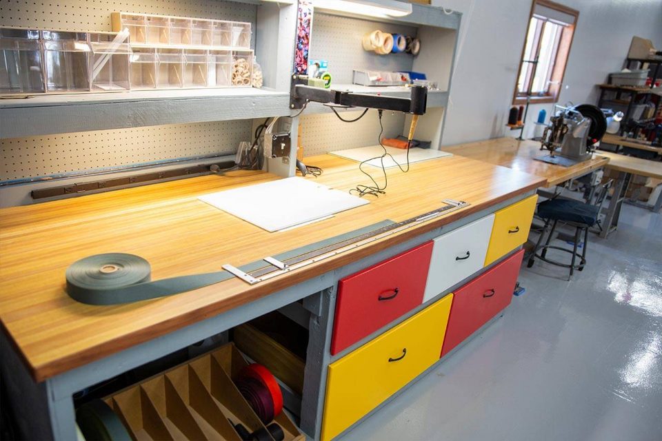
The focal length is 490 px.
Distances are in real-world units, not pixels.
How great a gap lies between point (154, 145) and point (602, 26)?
548cm

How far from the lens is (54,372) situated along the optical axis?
2.89 ft

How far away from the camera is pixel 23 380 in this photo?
1074 millimetres

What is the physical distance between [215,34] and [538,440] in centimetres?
202

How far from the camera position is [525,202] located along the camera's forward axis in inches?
97.8

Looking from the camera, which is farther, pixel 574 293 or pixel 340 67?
pixel 574 293

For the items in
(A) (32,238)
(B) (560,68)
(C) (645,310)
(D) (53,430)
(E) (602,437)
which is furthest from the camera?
(B) (560,68)

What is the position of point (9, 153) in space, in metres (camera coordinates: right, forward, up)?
(-1.01, 1.52, 0.21)

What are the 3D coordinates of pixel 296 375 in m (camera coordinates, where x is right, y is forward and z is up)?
(-0.13, 1.83, -0.58)

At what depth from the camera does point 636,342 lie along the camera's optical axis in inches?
107

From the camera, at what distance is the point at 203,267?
1.26 m

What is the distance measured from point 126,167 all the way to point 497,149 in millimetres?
2815

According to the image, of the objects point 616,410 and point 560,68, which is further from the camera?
point 560,68

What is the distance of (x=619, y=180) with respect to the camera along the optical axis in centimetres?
402

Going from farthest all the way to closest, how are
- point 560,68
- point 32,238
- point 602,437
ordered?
point 560,68, point 602,437, point 32,238

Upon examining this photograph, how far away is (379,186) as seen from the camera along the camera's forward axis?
6.88ft

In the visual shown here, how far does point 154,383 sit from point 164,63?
108 centimetres

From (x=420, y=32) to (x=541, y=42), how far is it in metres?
2.28

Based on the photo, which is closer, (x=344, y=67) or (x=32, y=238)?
(x=32, y=238)

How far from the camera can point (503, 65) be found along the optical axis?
13.0 ft

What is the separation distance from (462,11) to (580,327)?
2163mm

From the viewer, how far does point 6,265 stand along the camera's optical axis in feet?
3.92

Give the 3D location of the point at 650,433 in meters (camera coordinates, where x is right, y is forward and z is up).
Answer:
(1.35, 2.06, -0.90)
